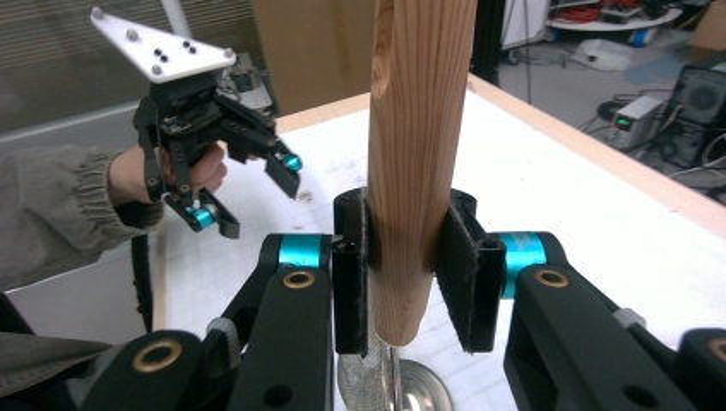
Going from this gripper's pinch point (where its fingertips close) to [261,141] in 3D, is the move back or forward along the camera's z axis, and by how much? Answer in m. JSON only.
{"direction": "forward", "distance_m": 0.202}

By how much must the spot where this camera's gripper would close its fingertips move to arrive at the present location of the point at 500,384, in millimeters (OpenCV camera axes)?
(91, 125, 158)

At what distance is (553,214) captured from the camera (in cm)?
39.5

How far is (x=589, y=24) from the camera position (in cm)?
232.9

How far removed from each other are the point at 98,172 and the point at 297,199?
20.5 cm

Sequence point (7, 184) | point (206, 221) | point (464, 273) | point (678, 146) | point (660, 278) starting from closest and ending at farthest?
point (464, 273) → point (206, 221) → point (660, 278) → point (7, 184) → point (678, 146)

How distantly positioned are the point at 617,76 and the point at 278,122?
2.185m

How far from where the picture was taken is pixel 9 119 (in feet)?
6.879

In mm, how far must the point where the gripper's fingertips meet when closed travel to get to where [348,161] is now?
409

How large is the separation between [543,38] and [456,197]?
2.961 m

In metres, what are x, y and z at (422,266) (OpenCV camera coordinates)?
(0.015, 0.016, 0.097)

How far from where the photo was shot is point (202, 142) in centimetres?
31.4

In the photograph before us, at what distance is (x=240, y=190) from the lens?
0.491m

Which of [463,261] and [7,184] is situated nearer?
[463,261]

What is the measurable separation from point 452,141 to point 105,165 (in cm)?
39.0

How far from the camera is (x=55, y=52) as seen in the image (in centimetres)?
204.8

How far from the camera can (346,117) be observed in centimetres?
61.3

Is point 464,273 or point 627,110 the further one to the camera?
point 627,110

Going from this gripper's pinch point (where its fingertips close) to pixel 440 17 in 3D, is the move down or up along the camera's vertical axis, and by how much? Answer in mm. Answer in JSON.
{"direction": "up", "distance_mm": 40}

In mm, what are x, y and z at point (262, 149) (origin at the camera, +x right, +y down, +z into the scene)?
(-85, -46, 316)

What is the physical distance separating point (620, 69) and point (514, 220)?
231.6 centimetres

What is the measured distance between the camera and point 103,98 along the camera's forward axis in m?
2.264

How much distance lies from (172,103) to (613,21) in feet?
9.431

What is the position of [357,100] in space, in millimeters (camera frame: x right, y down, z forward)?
(-13, -196, 700)

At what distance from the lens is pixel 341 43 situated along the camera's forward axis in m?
1.849

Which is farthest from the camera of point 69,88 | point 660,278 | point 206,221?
point 69,88
